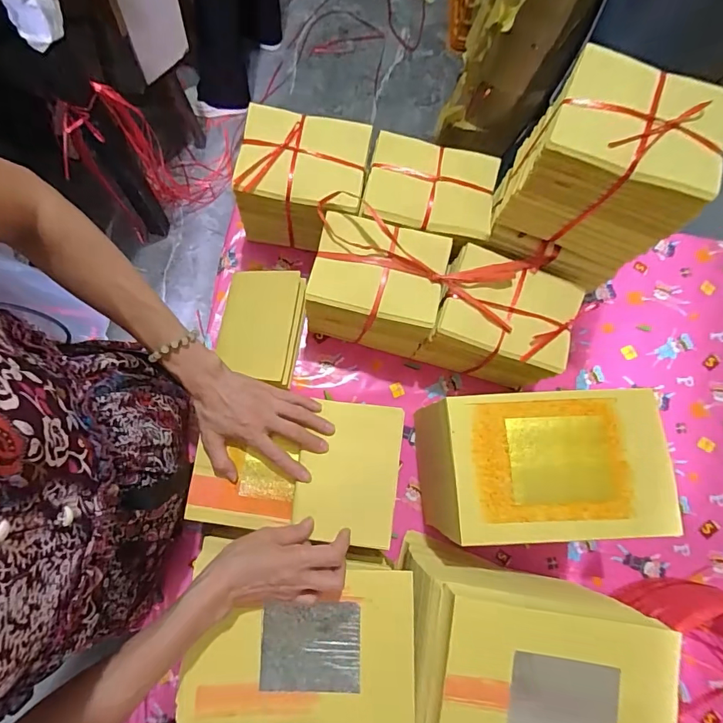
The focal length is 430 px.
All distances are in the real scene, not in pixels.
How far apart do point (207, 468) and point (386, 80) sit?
1619 millimetres

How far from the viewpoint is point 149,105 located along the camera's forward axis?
1.38m

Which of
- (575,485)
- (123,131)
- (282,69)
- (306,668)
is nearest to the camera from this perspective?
(306,668)

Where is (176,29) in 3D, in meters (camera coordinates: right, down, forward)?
(-0.476, -0.828, 1.113)

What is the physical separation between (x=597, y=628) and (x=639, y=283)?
52.5 cm

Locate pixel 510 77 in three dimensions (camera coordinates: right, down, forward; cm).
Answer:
(39.5, -77.3, 131.7)

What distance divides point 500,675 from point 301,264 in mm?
571

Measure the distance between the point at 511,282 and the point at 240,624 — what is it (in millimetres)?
504

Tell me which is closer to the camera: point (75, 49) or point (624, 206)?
point (624, 206)

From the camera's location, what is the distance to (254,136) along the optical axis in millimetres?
560

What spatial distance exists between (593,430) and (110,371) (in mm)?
531

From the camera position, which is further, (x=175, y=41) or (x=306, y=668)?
(x=175, y=41)

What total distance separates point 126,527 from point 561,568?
58.0 cm

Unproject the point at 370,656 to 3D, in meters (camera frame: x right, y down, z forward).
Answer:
(0.007, 0.323, 0.448)

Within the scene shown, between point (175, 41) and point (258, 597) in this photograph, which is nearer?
point (258, 597)

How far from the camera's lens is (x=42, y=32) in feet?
2.44

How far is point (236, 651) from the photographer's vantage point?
0.42 m

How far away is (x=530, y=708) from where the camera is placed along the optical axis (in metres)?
0.40

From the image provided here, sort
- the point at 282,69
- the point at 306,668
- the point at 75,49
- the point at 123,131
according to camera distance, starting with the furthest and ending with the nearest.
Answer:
the point at 282,69
the point at 75,49
the point at 123,131
the point at 306,668

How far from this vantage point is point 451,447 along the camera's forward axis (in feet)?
1.59

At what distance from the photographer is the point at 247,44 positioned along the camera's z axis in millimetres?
1633

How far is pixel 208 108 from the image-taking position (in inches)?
59.37

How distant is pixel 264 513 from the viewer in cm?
47.8
